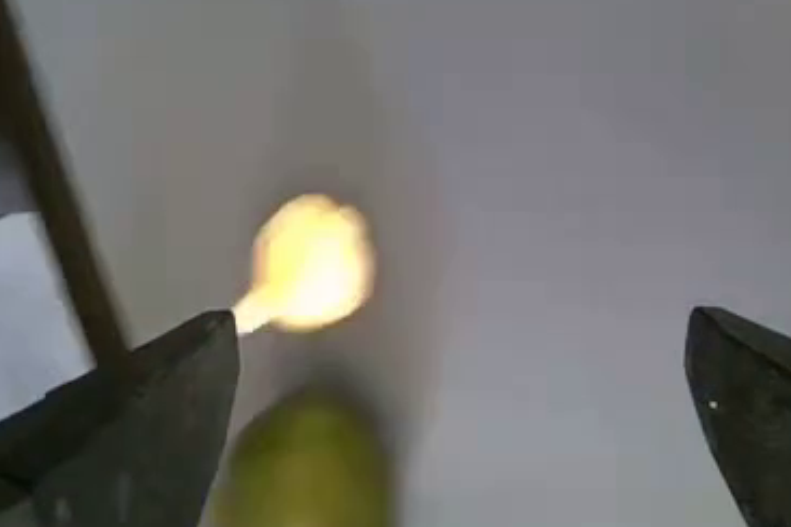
Cropping away the upper part of the picture bit by bit, which of the lime or the garlic is the last to remain?
Answer: the lime
If this photo were rotated 180 degrees, which would then sit nearer the top edge, the lime or the garlic?
Answer: the lime
